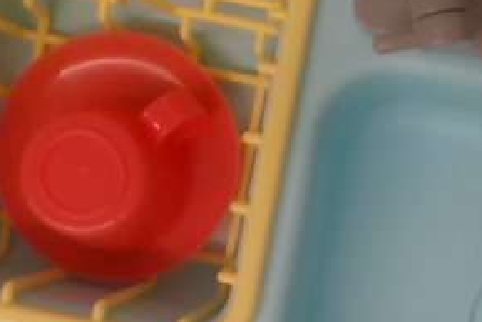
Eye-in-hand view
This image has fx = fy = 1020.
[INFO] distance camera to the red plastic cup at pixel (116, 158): 37.5 centimetres
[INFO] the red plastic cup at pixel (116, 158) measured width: 9.9 centimetres
